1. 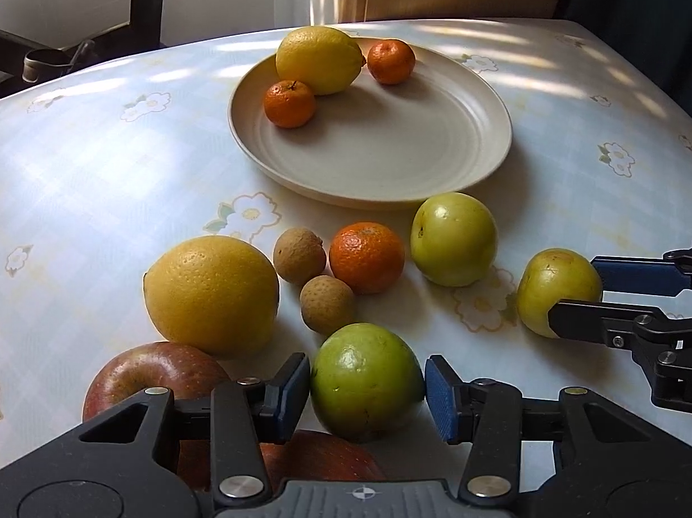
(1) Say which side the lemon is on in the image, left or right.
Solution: left
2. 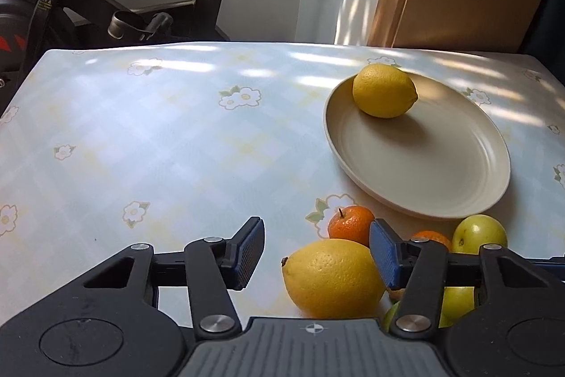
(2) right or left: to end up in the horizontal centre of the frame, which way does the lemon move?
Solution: left
